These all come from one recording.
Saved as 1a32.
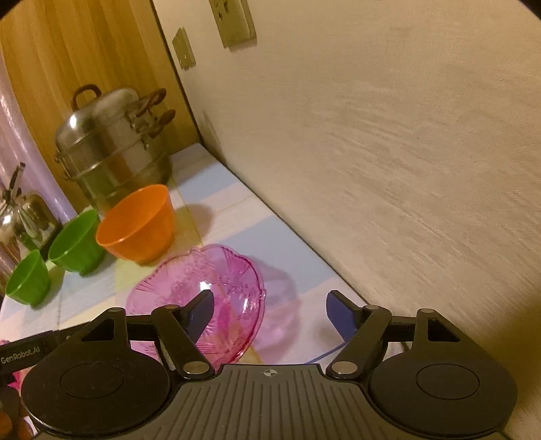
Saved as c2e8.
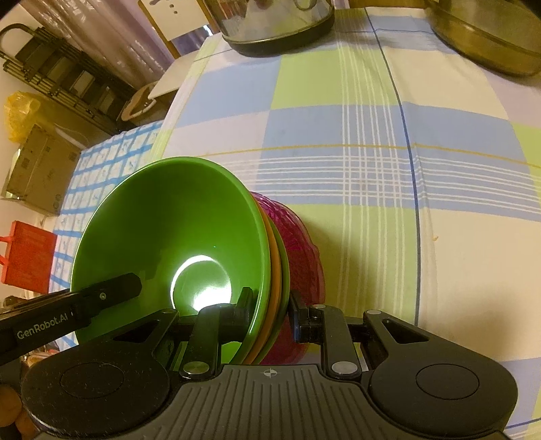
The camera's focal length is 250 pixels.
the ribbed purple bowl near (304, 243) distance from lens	20.0 centimeters
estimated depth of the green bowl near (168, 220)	17.8 centimeters
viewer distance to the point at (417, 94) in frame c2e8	26.1 centimeters
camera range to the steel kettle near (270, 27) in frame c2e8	31.7 centimeters
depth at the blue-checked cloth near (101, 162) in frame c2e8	98.1 centimeters
